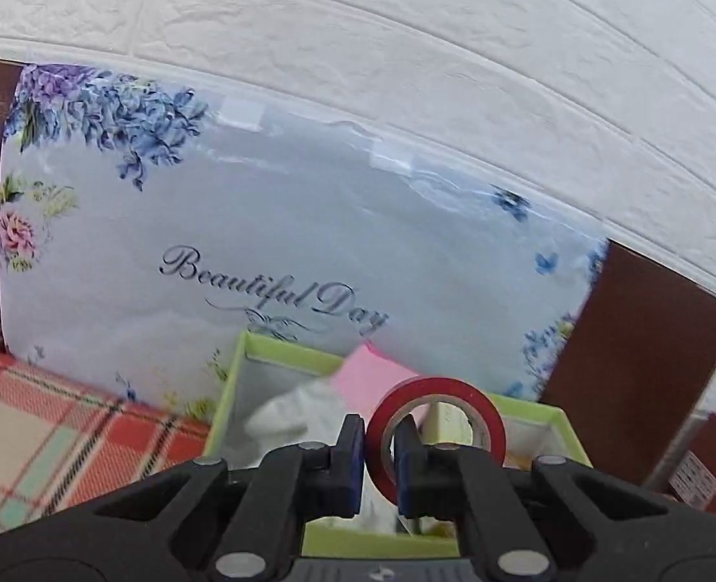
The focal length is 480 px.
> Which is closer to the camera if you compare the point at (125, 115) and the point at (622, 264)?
The point at (125, 115) is closest.
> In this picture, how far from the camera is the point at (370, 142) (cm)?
Estimated at 32 cm.
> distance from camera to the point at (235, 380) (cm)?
It's about 30 cm away.
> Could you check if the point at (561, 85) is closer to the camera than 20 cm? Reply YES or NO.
NO
